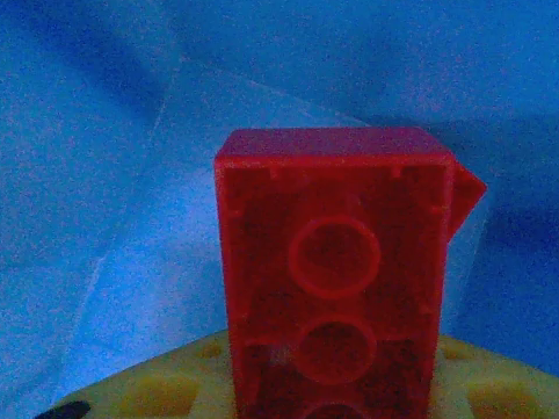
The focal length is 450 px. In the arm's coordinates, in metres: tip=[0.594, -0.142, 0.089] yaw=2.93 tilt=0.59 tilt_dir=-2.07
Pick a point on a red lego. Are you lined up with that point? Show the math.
Red lego: pixel (332, 296)
Where the gripper would land: (331, 356)
Offset right in the image ~ -0.006 m
Offset up in the image ~ 0.016 m
Image right, in the arm's axes = (cos(yaw), sin(yaw)) = (cos(2.93), sin(2.93)) = (-0.978, 0.210)
Image up, in the arm's axes = (-sin(yaw), cos(yaw)) = (-0.210, -0.978)
Move = offset right * image right + offset up * image up = -0.006 * (-0.978, 0.210) + 0.016 * (-0.210, -0.978) = (0.003, -0.017) m
Target = tip + move = (0.594, -0.142) + (0.003, -0.017) = (0.597, -0.159) m
Distance to move = sqrt(0.003**2 + (-0.017)**2) = 0.017 m
Lined up (within 0.02 m)? 0.017 < 0.02, so yes
